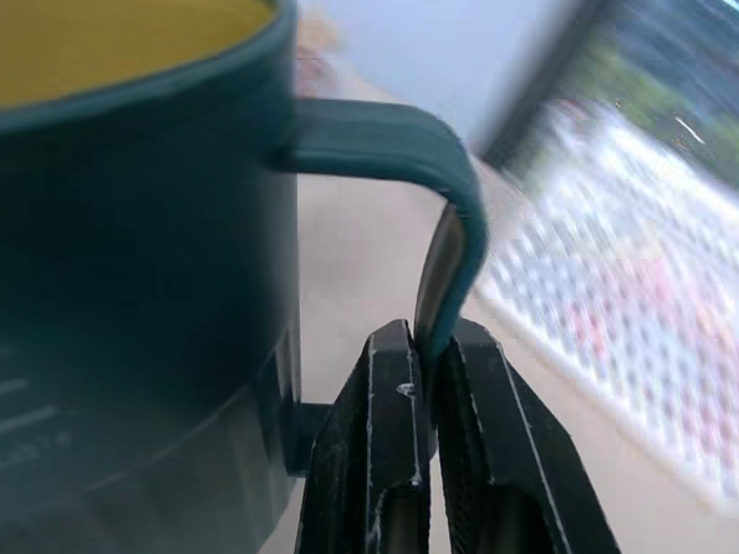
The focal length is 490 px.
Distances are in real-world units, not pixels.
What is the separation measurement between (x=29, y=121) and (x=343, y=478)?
5.2 cm

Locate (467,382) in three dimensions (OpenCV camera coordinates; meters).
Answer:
(0.014, 0.015, 0.069)

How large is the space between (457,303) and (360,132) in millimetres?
28

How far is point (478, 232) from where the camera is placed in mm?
64

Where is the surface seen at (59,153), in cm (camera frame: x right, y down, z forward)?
(-3.2, -1.3, 5.1)

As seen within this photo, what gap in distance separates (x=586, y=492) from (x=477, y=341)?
2.5cm

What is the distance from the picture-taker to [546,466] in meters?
0.060

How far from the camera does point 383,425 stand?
0.064 meters

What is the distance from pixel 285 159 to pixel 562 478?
0.174 feet

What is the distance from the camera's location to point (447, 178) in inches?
2.37

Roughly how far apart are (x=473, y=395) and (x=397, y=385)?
0.035 feet

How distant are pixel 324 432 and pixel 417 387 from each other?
1.5 cm

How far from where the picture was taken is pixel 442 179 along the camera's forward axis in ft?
0.198

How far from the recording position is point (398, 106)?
2.79 inches

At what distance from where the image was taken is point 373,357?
0.075 m

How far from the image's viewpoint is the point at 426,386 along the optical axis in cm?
8.3

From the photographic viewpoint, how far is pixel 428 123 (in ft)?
0.222

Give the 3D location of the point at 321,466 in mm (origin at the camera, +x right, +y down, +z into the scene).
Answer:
(-6, 24, 62)
